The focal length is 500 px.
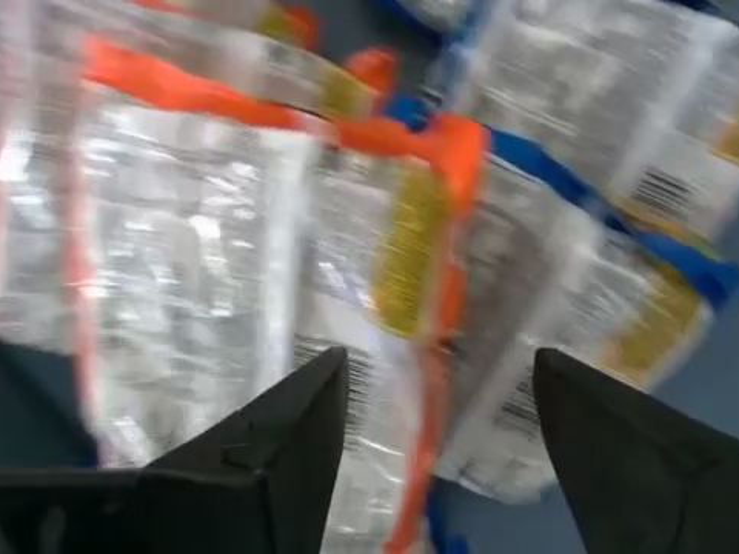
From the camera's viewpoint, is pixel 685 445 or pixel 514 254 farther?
pixel 514 254

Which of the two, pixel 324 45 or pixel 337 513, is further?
pixel 324 45

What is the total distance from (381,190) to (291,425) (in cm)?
5.6

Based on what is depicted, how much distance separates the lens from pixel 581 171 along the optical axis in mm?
153

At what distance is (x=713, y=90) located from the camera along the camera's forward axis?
12.9 cm

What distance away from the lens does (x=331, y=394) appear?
88mm

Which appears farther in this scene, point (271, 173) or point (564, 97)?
point (564, 97)

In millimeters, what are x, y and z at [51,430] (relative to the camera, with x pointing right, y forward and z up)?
(-144, 232, -70)

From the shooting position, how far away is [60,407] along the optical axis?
0.783ft

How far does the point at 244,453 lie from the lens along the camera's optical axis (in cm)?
6.3

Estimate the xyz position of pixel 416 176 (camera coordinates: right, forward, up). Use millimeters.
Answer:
(10, 105, 21)

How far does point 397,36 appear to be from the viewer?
0.189 m

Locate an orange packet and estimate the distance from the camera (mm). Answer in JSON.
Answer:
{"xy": [208, 262], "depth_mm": 123}

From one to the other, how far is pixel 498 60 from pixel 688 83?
52 millimetres

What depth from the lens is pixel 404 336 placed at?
114mm

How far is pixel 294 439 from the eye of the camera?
0.069 meters

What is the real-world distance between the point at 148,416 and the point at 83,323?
0.100ft

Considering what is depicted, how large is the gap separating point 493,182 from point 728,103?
6.8 centimetres
